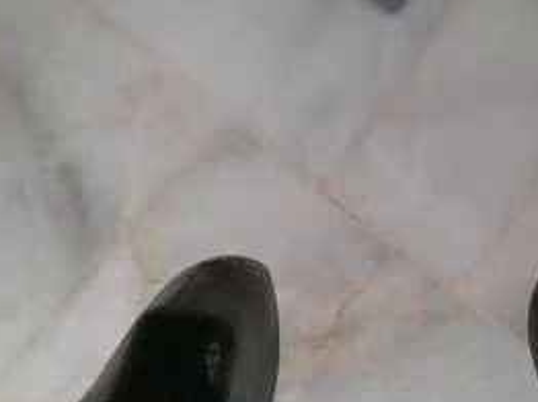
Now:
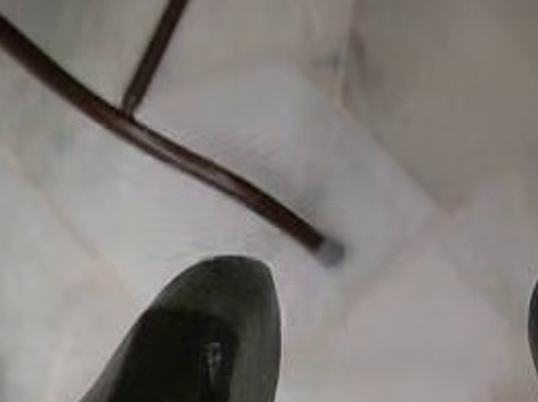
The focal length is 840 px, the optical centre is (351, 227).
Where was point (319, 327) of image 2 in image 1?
[395, 74]
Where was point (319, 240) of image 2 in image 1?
out of view
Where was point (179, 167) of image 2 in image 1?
out of view
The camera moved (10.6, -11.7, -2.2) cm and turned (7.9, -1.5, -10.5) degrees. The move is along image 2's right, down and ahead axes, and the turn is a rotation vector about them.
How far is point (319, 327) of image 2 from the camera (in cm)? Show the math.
Same point in image 1: (395, 74)
Lens distortion: small
With the camera's turn undone = (395, 74) rotated by (-7.9, 1.5, 10.5) degrees = (433, 203)
Parallax in y = 203 − 327 = -124 px
Pixels from centre = 203 − 227 = -24 px
Depth = (focal length × move down − pixels from centre × move ahead) ÷ parallax = (840 × (-11.7) − (-24) × (-2.2)) ÷ (-124) = (-9828 − 52.8) ÷ (-124) = -9880.8 ÷ (-124) = 79.7 cm
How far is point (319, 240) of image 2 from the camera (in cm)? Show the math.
Same point in image 1: out of view, so can't triangulate
Depth by eye ≈ 79.3 cm
